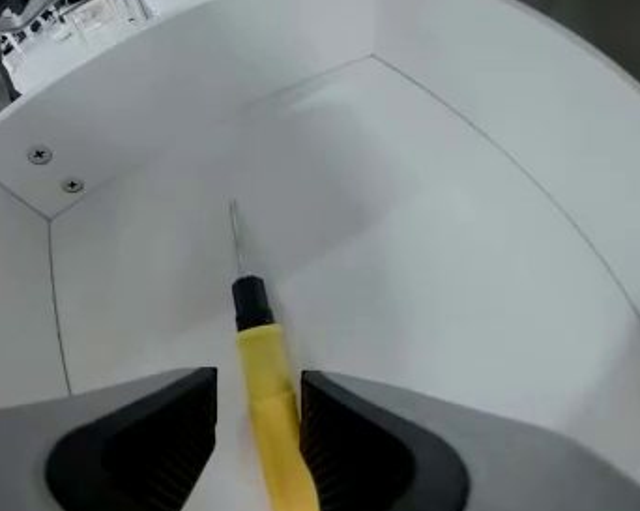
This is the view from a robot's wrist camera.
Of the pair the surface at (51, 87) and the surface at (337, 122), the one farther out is the surface at (337, 122).
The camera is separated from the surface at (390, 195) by 0.16 metres.
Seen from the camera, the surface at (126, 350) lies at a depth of 0.13 metres.
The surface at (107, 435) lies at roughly 0.05 metres from the camera.
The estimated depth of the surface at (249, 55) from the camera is 0.15 metres.
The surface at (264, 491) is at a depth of 0.11 metres.
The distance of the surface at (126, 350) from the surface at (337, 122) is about 0.19 metres.
